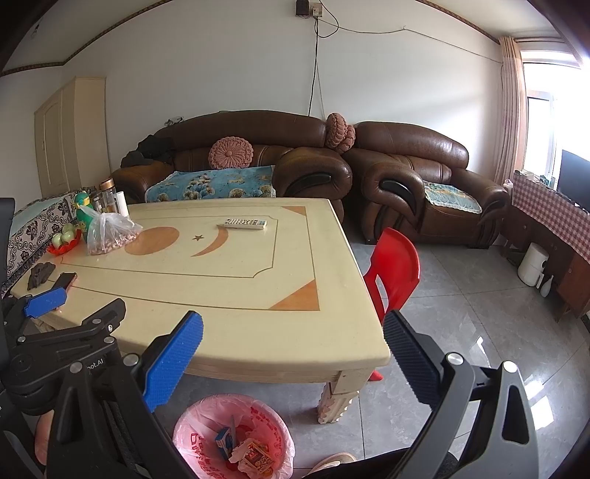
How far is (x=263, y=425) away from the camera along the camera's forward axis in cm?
45.9

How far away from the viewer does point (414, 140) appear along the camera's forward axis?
5.559ft

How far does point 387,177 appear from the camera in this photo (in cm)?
130.2

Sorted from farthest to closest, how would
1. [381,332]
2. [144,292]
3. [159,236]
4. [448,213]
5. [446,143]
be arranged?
[446,143], [448,213], [159,236], [144,292], [381,332]

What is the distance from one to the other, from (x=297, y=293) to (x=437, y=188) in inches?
62.77

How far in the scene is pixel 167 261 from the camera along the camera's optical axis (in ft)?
1.818

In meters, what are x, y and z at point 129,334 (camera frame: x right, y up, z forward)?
(-0.319, -0.167, 0.339)

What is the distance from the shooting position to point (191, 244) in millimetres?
636

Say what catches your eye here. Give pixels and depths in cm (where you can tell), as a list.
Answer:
- remote control (244, 223): 71.8 cm
- cream desk (258, 295): 46.4 cm
- phone (67, 280)
- red plastic chair (396, 273): 61.5 cm
- pink bag (192, 435)

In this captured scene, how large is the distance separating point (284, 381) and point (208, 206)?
2.521 ft

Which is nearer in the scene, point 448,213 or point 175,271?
point 175,271

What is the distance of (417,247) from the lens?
1.559 metres

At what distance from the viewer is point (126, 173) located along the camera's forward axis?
130.8cm

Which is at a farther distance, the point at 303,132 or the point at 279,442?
the point at 303,132

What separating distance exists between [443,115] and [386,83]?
726 millimetres

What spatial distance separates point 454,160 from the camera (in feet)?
5.654

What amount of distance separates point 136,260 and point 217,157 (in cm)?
132.7

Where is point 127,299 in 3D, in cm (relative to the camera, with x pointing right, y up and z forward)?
(-38.5, -11.7, 41.8)
